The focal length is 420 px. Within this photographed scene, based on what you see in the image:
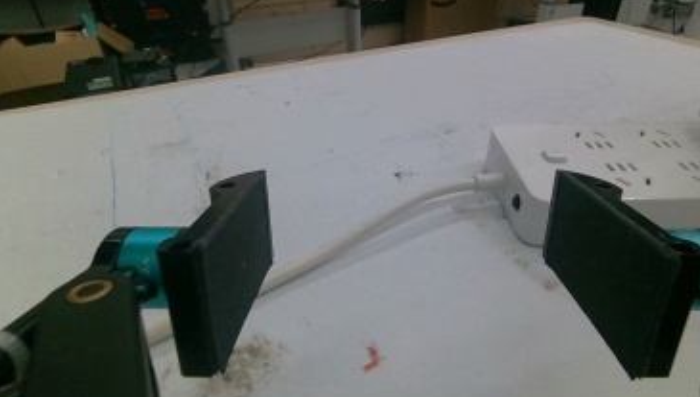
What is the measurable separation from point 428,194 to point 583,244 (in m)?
0.144

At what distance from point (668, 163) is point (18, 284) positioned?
0.347m

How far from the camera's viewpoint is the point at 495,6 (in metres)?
2.552

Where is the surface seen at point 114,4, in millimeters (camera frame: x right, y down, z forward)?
(-1285, -1059, 2319)

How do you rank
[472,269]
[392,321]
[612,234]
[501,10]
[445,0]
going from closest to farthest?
[612,234], [392,321], [472,269], [445,0], [501,10]

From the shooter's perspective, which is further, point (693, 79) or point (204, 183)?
point (693, 79)

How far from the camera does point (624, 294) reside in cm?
7.7

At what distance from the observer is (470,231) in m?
0.229

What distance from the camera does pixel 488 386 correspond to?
15.6 centimetres

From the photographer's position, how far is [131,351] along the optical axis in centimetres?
5.1

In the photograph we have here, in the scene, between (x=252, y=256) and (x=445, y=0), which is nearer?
(x=252, y=256)

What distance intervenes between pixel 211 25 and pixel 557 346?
274.4 centimetres

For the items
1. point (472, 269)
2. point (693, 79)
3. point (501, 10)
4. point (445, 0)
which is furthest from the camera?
point (501, 10)

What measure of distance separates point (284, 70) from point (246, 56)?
1.534 m

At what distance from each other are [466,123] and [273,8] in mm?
2135

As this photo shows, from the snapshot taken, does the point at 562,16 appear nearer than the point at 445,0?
Yes

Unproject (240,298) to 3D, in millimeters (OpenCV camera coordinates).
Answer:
(-22, 20, 85)

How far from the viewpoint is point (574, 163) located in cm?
22.6

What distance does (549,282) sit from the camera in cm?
19.5

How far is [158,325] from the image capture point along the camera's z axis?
18.4 centimetres

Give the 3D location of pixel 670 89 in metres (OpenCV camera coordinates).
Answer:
(0.314, -0.107, 0.387)

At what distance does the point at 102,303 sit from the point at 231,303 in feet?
0.078

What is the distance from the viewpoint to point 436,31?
2499mm
